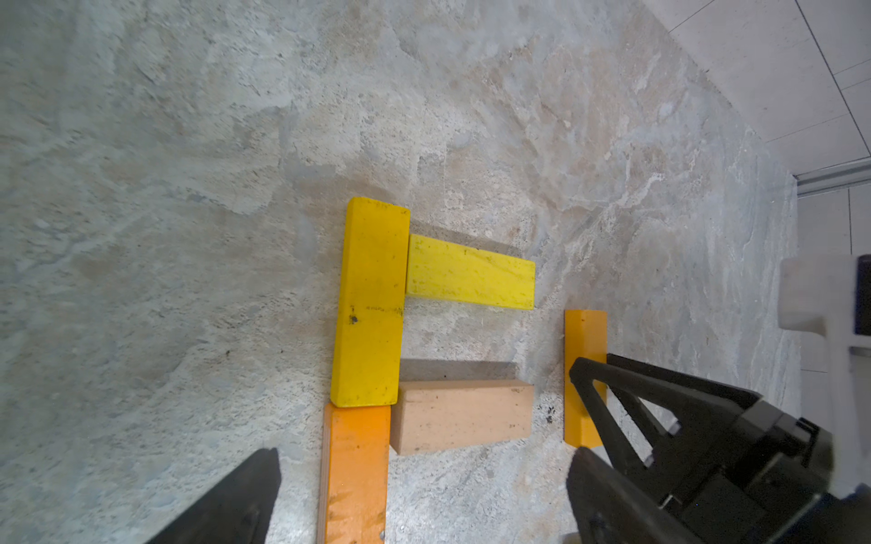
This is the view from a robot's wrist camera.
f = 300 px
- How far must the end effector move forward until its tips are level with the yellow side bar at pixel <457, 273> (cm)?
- around 8.4 cm
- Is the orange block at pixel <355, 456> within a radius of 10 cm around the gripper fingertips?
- yes
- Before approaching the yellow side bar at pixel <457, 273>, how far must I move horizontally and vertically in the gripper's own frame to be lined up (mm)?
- right 18 mm and up 21 mm
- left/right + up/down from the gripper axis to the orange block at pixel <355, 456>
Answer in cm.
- left 3.0 cm and down 3.5 cm
